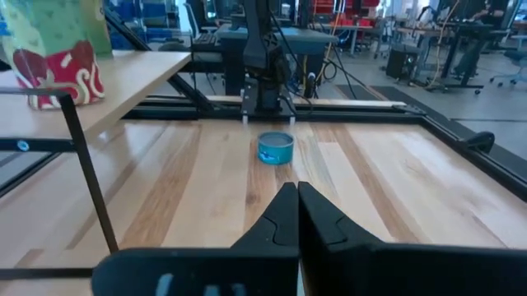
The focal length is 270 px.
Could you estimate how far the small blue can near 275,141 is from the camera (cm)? ~47 centimeters
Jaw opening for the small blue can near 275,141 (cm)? ~6 centimeters
